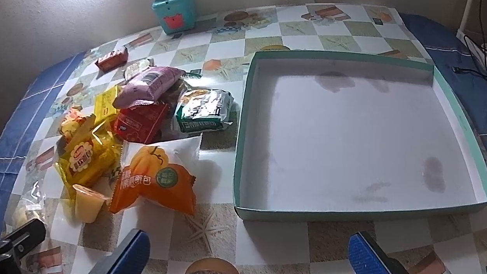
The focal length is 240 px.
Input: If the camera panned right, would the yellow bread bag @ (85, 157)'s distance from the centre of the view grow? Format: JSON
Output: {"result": "yes"}
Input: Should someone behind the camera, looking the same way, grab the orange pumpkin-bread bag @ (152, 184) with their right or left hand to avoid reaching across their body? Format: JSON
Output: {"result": "left"}
